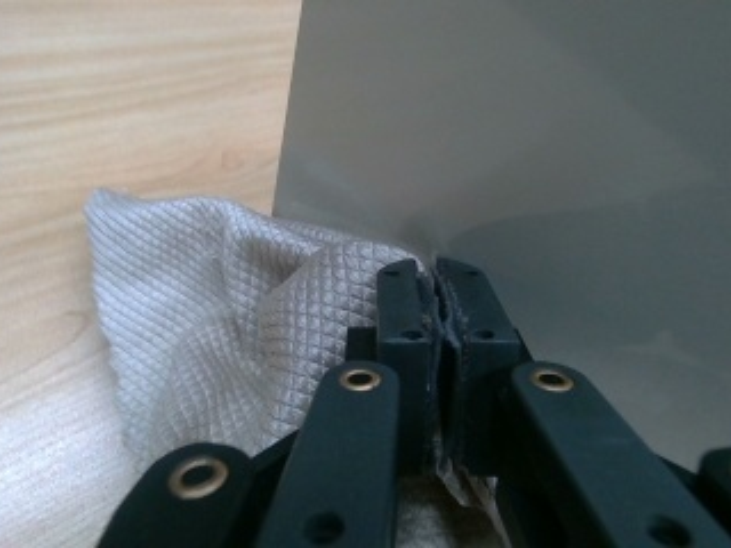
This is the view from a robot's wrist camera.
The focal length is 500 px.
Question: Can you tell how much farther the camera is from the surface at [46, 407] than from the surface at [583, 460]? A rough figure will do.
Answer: The front-to-back separation from the surface at [583, 460] back to the surface at [46, 407] is 11 centimeters.

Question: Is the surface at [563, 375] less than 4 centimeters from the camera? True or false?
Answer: false

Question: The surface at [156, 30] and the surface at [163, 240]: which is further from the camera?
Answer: In this photo, of the surface at [156, 30] and the surface at [163, 240], the more distant one is the surface at [156, 30].

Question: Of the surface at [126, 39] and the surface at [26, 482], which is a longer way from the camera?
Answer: Comparing how far the surface at [126, 39] and the surface at [26, 482] are from the camera, the farther is the surface at [126, 39].

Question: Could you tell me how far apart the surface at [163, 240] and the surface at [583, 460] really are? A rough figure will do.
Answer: Taking depth into account, the surface at [163, 240] and the surface at [583, 460] are 16 centimeters apart.

